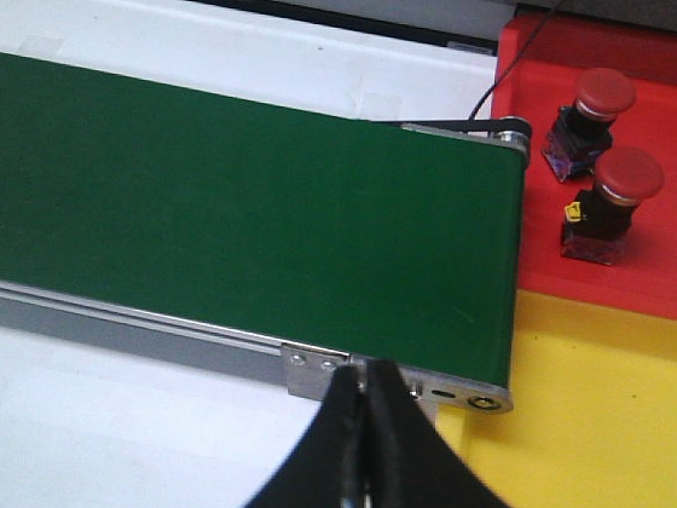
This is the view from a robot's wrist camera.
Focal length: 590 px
Side to side, the width of the red button at (603, 90) is about 36 millimetres.
The yellow tray at (620, 452) appears at a camera distance of 333 millimetres.
